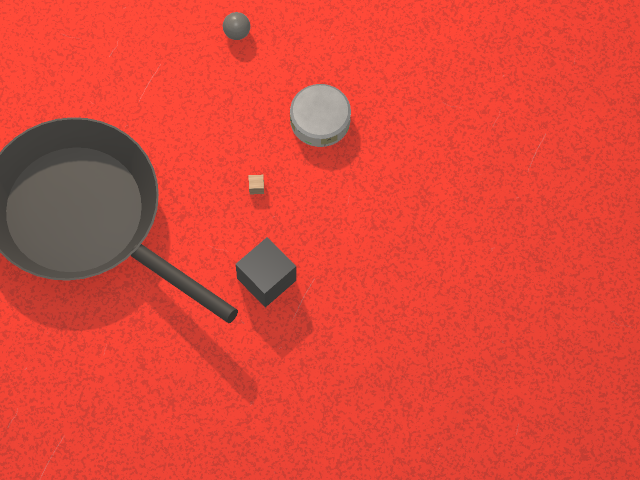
1. Estimate, in the real 3D scene, the distance from the ball near (x=236, y=26) to the pan near (x=83, y=205). (Unit: feet) No need to be exact. Just the number.
1
2. How far away does the ball near (x=236, y=26) sit from the point where this was shot, in feet? No need to be exact. Just the number.
8
3. Give the depth of the block near (x=256, y=184) relative to the camera. (Unit: feet) No need to be exact. Just the number.
7
4. i need the depth for the pan near (x=83, y=205)
(Unit: feet) No need to be exact. Just the number.
7
5. Give me the depth of the spot at pixel (x=295, y=131). (Unit: feet) No need to be exact. Just the number.
7
6. Find the depth of the spot at pixel (x=77, y=265). (Unit: feet) No need to be exact. Just the number.
7
